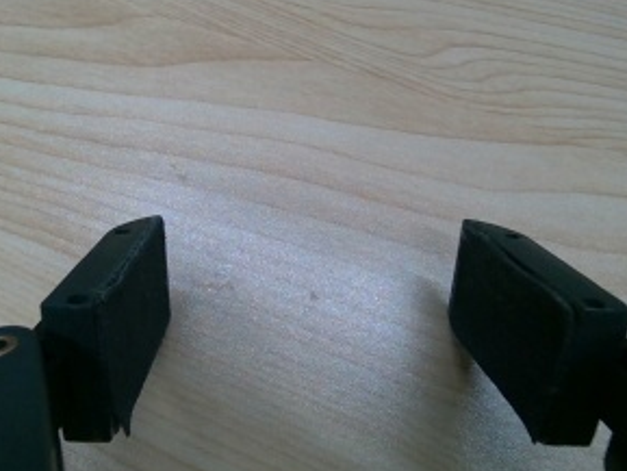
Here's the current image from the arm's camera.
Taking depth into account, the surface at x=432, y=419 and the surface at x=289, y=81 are 9.8 centimeters apart.
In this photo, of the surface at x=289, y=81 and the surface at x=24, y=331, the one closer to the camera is the surface at x=24, y=331.
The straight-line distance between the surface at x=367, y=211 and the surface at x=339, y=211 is 0.7 centimeters.
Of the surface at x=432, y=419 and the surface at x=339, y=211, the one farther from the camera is the surface at x=339, y=211.
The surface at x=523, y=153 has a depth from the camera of 13.3 centimeters.
